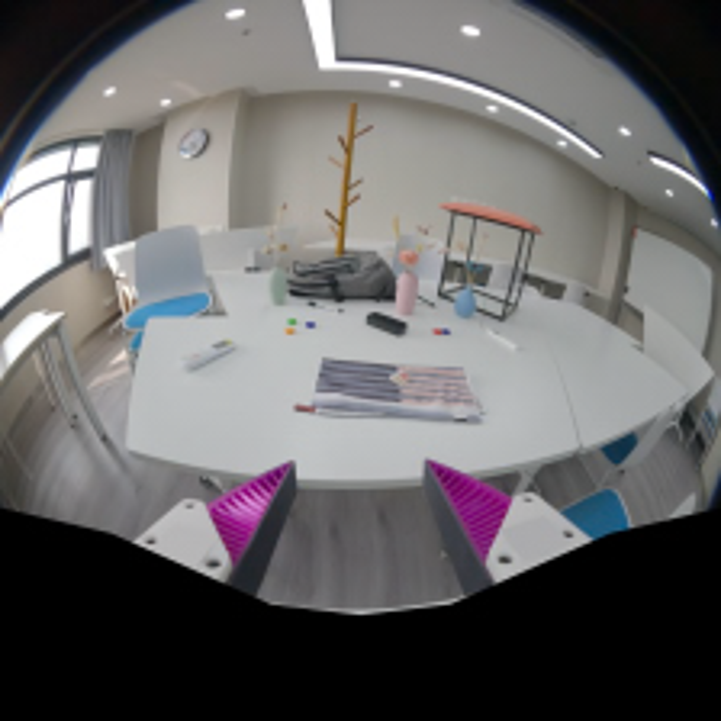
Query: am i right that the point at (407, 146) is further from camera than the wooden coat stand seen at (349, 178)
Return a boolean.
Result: True
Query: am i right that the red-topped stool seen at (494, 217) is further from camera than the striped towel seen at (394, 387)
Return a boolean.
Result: True
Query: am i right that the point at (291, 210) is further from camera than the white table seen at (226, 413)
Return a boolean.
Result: True
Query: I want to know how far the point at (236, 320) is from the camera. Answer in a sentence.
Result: Looking through the camera, the point at (236, 320) is about 34.6 in away.
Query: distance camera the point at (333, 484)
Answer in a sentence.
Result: The depth of the point at (333, 484) is 15.9 in.
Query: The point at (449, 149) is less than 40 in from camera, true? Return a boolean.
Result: False
